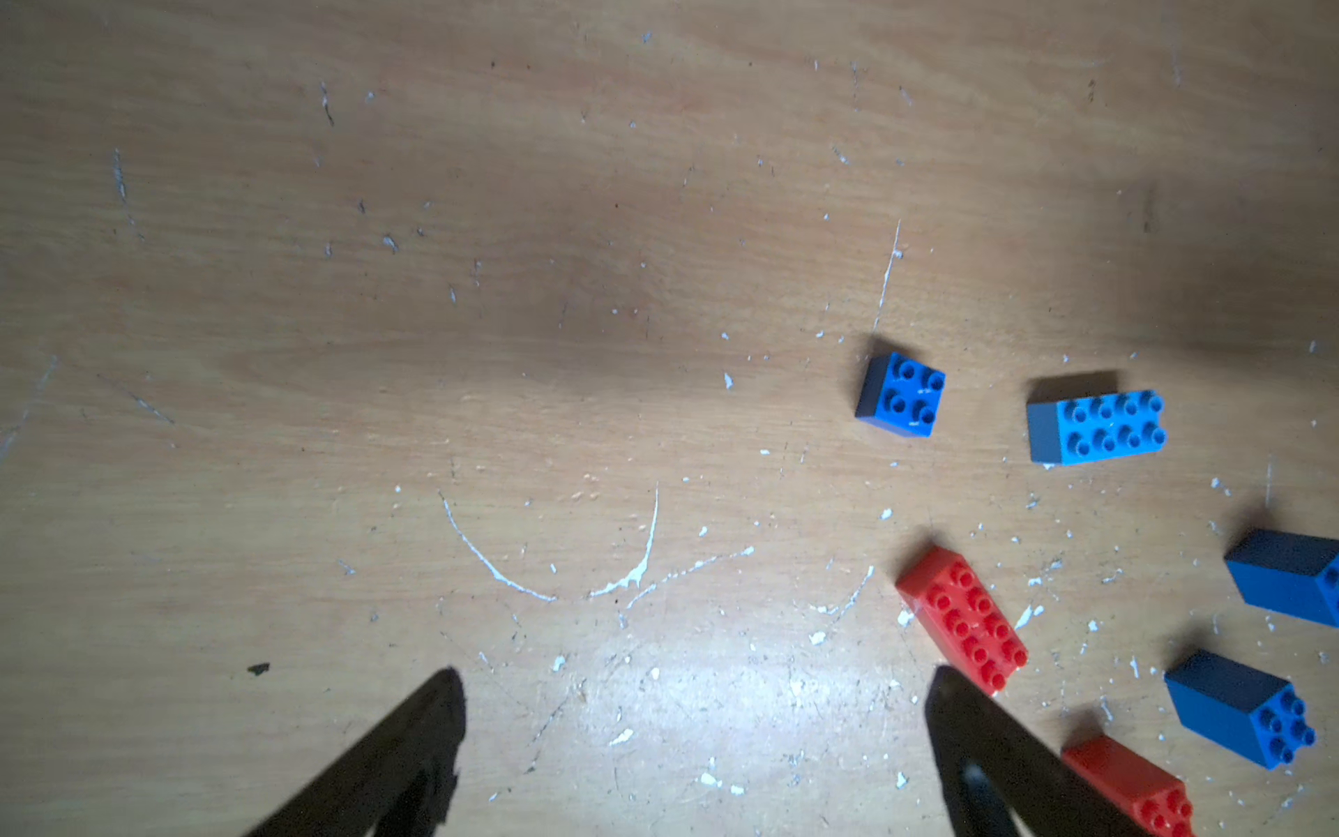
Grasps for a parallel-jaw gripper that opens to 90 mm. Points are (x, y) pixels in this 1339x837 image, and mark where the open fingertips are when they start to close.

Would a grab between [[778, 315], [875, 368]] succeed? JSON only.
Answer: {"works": false, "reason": "finger_hits_object"}

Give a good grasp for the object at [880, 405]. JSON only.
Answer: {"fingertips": [[830, 374], [955, 421]]}

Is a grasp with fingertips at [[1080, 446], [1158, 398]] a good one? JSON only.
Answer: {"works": false, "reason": "finger_hits_object"}

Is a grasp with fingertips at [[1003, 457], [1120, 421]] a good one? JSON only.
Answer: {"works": false, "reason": "finger_hits_object"}

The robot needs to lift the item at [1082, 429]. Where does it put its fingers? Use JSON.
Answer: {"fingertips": [[1081, 377], [1091, 476]]}

